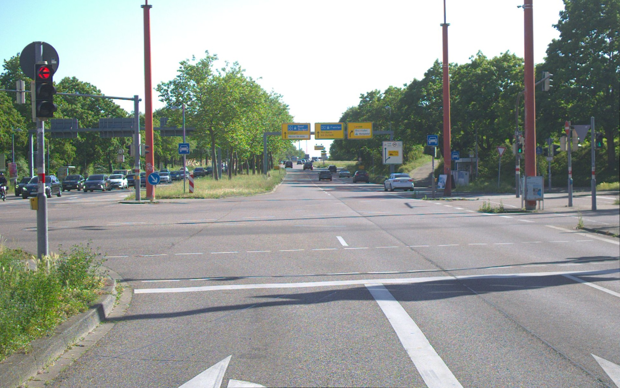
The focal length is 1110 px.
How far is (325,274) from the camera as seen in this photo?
657 inches

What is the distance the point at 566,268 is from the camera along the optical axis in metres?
17.8

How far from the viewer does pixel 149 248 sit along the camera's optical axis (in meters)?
22.1

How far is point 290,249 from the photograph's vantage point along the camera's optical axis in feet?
71.7

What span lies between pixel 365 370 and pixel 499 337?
2229 millimetres

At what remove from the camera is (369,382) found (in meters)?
8.09

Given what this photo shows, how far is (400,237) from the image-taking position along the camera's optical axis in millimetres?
25373

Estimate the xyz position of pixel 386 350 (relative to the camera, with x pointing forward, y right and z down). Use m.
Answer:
(9.47, 0.67, 1.36)

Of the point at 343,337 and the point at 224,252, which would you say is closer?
the point at 343,337

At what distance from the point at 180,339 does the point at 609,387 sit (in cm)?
388

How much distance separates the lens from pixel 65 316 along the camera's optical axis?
10097 millimetres

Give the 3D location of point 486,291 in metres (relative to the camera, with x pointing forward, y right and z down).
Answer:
(14.24, 2.30, 1.29)

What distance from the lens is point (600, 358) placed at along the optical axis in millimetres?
9114

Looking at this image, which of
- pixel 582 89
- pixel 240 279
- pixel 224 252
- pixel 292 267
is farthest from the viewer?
pixel 582 89

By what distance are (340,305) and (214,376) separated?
4613mm

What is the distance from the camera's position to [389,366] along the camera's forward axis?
342 inches

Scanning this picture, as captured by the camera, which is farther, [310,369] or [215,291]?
[215,291]

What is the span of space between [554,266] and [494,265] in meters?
0.96

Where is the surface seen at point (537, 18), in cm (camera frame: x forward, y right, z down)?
(4237, 877, -651)

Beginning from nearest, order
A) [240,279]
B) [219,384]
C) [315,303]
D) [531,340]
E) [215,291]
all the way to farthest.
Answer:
[219,384]
[531,340]
[315,303]
[215,291]
[240,279]

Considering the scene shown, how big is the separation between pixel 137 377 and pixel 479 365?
106 inches

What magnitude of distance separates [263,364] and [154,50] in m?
50.7

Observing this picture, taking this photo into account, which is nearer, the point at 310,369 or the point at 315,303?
the point at 310,369
